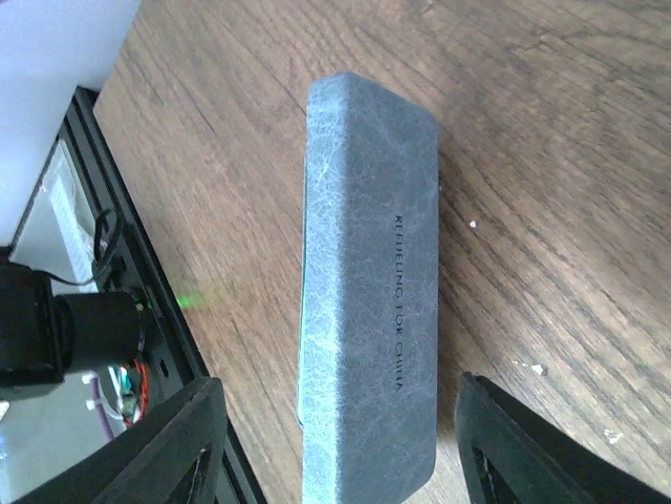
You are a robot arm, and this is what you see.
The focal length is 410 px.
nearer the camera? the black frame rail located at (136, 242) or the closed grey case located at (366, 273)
the closed grey case
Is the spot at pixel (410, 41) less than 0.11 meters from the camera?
no
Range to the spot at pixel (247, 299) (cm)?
roughly 28.2 centimeters
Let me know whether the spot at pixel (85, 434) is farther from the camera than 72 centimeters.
no
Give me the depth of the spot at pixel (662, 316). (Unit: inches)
roughly 5.8 inches
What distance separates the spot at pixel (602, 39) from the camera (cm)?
roughly 16.3 centimeters
